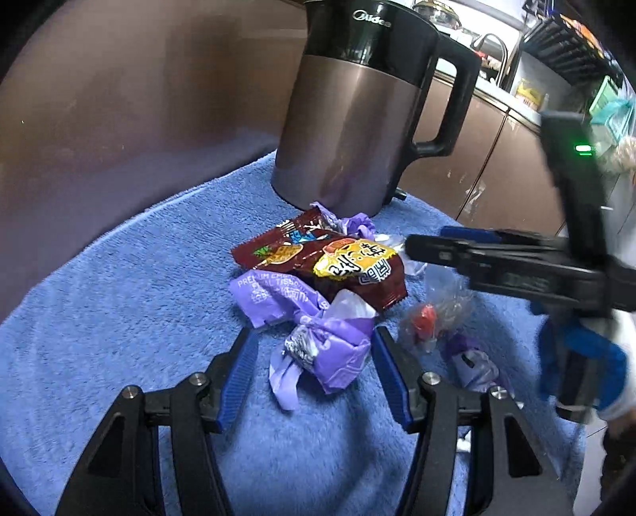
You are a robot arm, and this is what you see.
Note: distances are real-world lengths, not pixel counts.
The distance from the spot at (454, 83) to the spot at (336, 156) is 17 cm.
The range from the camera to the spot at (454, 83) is 18 cm.
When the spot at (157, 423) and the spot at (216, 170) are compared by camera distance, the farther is the spot at (216, 170).
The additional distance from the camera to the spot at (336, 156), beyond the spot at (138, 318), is 8 cm.
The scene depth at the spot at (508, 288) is 9 cm.
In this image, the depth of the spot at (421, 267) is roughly 22 cm.
